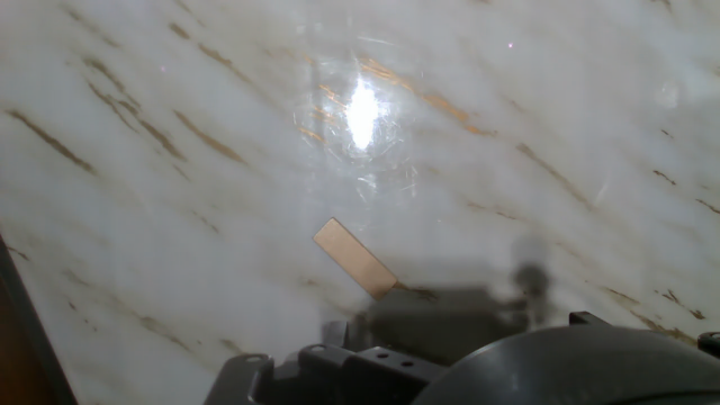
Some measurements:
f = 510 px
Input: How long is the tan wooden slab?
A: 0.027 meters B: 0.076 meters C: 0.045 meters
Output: B
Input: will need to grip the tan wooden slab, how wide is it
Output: 0.026 meters
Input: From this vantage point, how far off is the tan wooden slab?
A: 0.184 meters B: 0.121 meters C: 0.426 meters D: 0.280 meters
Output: C
